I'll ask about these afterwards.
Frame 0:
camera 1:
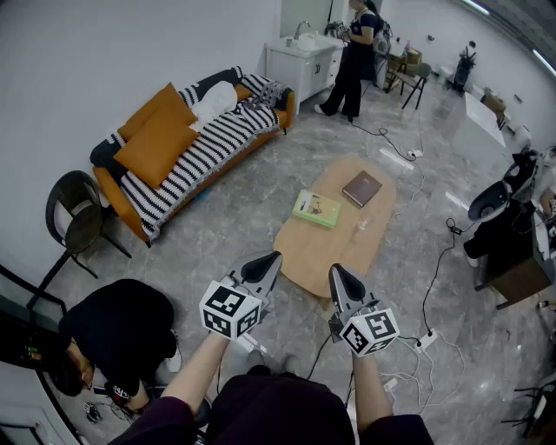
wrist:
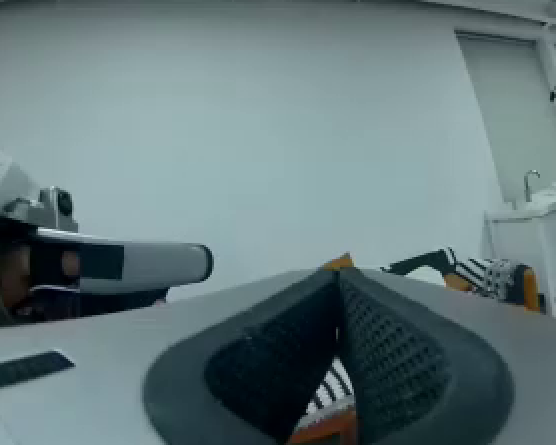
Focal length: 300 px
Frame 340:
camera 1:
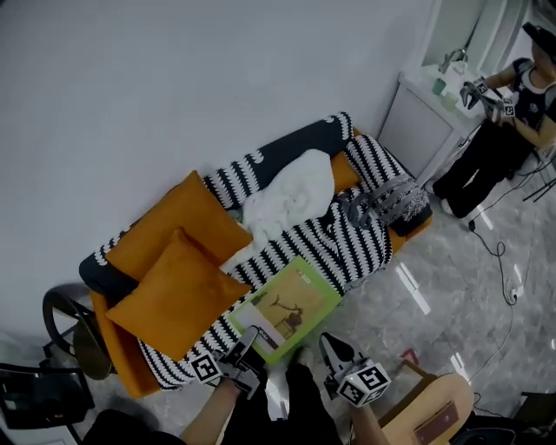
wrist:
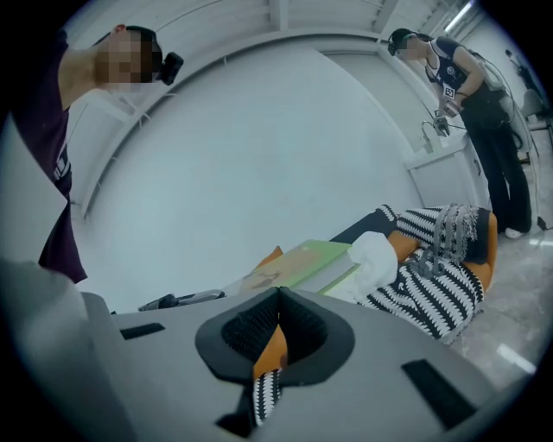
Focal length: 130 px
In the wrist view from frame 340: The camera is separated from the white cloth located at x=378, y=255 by 1.8 feet.
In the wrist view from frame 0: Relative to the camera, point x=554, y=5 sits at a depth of 6.4 feet.
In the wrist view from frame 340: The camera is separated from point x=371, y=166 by 2.6 feet.
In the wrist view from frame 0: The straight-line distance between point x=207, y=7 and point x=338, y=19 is 3.4 feet.
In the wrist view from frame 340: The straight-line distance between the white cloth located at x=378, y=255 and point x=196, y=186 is 4.1 feet.
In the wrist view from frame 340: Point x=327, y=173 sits 2.7 feet from the camera.
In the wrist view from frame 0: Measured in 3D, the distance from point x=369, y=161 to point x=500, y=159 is 4.9 feet.
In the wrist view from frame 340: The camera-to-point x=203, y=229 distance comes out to 2.8 feet.
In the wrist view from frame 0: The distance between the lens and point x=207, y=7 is 6.0 feet.
